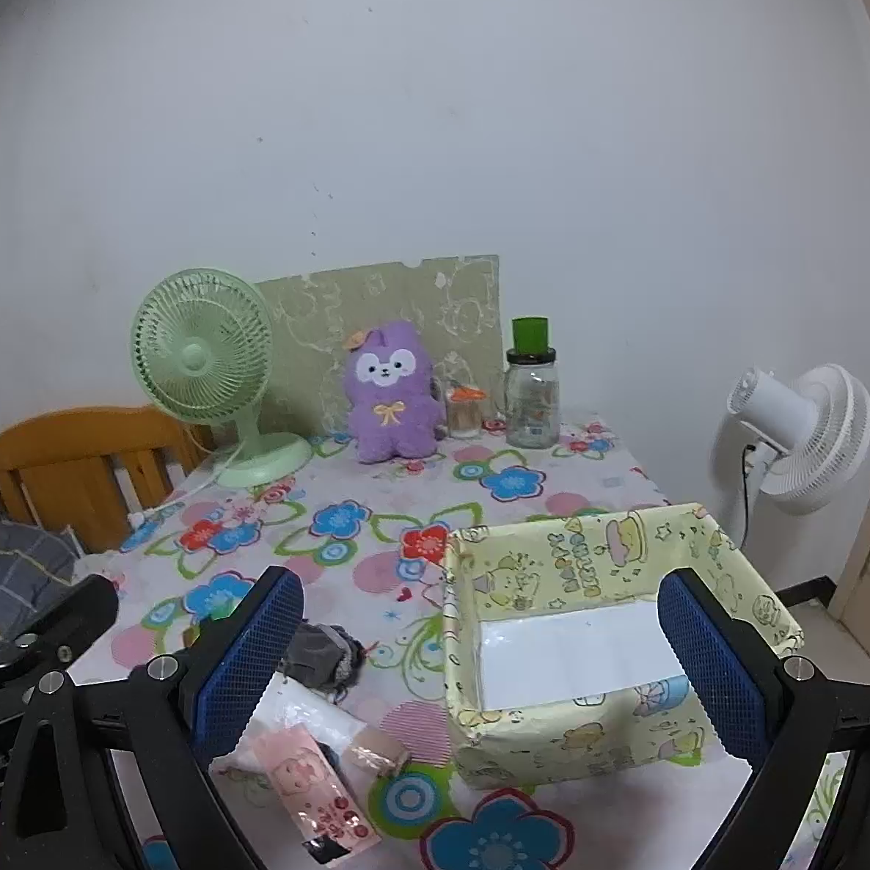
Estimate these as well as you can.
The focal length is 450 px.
the purple plush toy width, estimated (mm): 128
the green desk fan at (203, 325) distance from viewpoint (mm): 482
the purple plush toy distance from viewpoint (mm): 641
